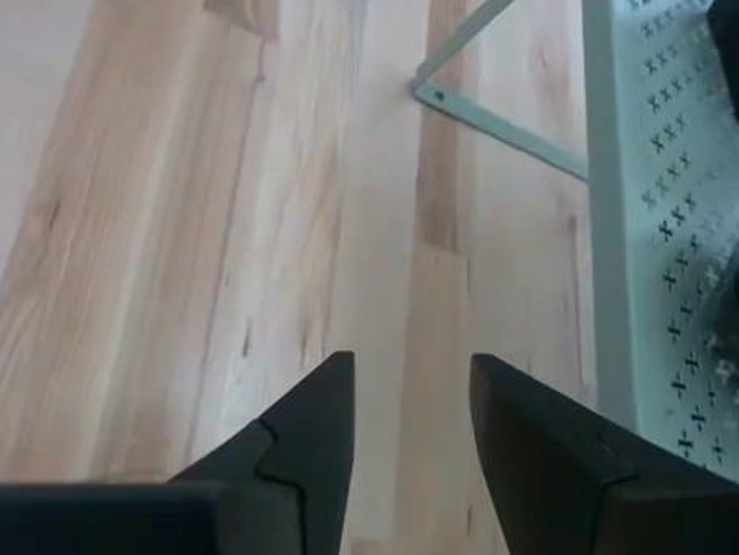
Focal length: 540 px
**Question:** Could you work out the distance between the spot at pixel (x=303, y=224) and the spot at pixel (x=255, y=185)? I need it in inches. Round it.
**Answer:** ~1 in

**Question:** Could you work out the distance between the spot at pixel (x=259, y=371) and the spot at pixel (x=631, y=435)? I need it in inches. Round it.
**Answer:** ~7 in

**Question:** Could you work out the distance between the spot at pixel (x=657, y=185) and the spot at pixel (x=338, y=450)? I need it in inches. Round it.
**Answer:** ~6 in

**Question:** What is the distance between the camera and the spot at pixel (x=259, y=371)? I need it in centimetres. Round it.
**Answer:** The spot at pixel (x=259, y=371) sits about 23 cm away.

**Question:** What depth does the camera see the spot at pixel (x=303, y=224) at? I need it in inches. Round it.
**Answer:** It's about 10 in away.

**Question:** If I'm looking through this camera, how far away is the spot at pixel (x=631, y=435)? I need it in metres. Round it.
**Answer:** The spot at pixel (x=631, y=435) sits about 0.07 m away.

